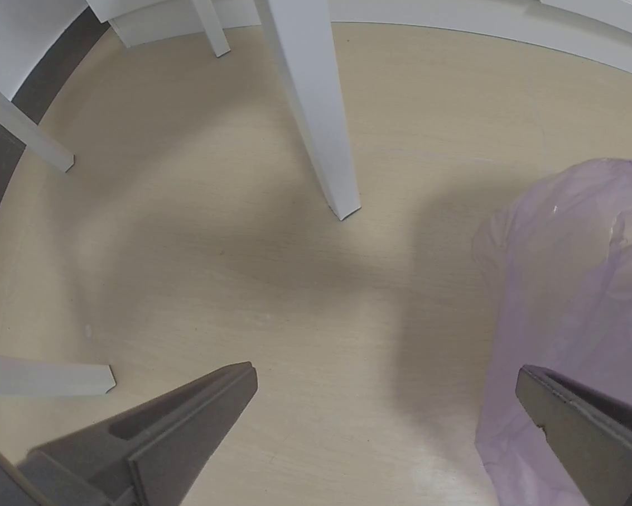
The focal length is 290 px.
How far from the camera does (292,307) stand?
0.269 metres

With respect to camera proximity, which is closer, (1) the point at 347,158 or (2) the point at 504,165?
(1) the point at 347,158

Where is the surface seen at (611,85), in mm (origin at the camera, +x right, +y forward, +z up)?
(456, 257, 266)

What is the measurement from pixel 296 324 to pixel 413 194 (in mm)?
170

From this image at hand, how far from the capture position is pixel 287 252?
0.286m

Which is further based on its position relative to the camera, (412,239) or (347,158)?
(412,239)

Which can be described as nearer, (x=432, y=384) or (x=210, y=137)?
(x=432, y=384)

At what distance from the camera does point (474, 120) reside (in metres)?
0.290

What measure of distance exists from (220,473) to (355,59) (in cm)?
51.8

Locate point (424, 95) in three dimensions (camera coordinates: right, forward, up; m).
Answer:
(0.130, 0.315, 0.200)

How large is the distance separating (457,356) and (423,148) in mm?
218

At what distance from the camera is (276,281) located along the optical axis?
0.280 metres

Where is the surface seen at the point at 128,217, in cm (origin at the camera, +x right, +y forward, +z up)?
(-24.3, 35.0, 4.1)

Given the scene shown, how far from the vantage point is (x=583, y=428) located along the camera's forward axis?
46 mm

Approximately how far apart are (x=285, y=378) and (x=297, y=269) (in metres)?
0.100

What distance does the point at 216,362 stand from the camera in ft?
0.894

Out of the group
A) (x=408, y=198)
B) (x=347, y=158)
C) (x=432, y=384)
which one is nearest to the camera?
(x=347, y=158)

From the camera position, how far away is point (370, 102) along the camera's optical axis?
0.328 meters

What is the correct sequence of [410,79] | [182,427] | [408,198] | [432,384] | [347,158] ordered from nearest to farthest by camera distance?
[182,427] < [347,158] < [432,384] < [408,198] < [410,79]

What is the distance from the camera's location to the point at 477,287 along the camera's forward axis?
235 mm

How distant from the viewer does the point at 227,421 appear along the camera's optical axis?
0.087 m

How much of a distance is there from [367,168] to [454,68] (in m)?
0.212

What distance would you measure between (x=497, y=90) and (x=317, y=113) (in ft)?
1.011
